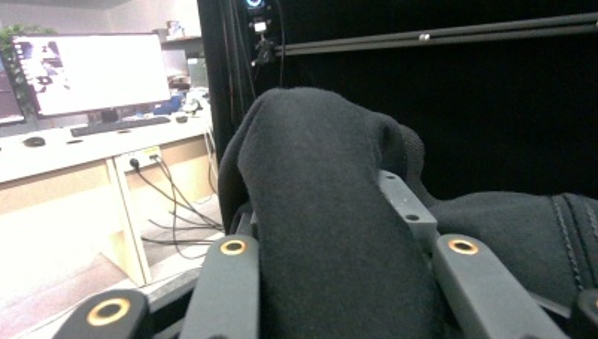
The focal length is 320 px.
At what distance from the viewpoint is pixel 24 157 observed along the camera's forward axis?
4.159 feet

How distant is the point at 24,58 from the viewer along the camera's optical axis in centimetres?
147.9

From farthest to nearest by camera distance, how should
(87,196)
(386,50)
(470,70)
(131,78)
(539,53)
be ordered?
(131,78)
(87,196)
(386,50)
(470,70)
(539,53)

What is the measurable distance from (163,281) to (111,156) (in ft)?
2.158

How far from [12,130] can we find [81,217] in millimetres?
562

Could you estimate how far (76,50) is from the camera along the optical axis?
1.574 meters

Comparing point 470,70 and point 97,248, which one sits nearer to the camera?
point 470,70

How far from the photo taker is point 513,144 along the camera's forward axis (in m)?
0.855

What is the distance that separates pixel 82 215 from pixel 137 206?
226 millimetres

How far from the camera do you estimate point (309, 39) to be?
46.70 inches

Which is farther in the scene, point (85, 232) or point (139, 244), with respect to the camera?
point (139, 244)

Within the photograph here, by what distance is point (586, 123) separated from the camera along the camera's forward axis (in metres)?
0.745

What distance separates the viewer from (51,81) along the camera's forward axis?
5.082 feet

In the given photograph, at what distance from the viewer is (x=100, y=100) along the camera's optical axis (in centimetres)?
168.2

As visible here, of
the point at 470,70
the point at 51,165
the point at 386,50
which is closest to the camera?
the point at 470,70

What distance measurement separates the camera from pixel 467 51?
86.1cm

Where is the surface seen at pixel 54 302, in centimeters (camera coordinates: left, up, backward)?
(119.6, -65.0, -158.5)

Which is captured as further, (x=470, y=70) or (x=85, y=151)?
(x=85, y=151)

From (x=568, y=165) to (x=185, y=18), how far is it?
252.72 inches

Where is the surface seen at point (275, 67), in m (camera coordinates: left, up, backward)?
(0.095, 0.410, -1.314)

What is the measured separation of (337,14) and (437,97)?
0.437 meters

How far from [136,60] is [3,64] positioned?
53.7cm

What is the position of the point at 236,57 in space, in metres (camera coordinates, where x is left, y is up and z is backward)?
(0.252, 0.452, -1.316)
